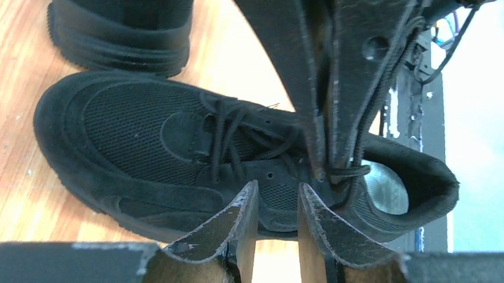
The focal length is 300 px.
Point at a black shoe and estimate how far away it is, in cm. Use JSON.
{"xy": [119, 22], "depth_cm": 16.9}
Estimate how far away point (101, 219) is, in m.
0.200
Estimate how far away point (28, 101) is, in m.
0.193
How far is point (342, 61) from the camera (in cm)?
9.9
